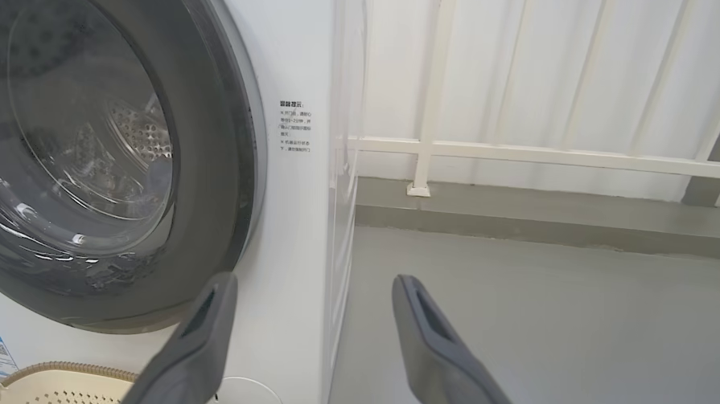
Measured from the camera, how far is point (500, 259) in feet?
3.77

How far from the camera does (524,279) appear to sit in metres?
1.06

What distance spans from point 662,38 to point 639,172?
0.41m

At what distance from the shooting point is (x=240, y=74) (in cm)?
31.6

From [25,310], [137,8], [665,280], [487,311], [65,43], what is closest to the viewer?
[137,8]

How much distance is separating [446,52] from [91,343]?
105.9 centimetres

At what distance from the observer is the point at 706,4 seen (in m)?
1.11

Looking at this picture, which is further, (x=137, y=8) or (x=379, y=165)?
(x=379, y=165)

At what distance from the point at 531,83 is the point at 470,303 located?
2.176ft

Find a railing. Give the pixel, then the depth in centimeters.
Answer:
[551, 156], 125.3 centimeters

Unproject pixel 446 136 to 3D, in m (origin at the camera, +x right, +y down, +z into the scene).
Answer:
(0.257, -0.197, 1.268)

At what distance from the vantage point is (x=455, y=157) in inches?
53.43

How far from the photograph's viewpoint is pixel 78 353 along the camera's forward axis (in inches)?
20.20

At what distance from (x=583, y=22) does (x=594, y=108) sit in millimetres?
240

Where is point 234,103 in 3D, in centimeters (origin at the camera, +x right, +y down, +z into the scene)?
(-10.2, -8.1, 31.5)

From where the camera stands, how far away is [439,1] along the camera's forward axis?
43.16 inches

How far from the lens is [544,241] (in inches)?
50.10

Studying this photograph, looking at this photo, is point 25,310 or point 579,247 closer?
point 25,310
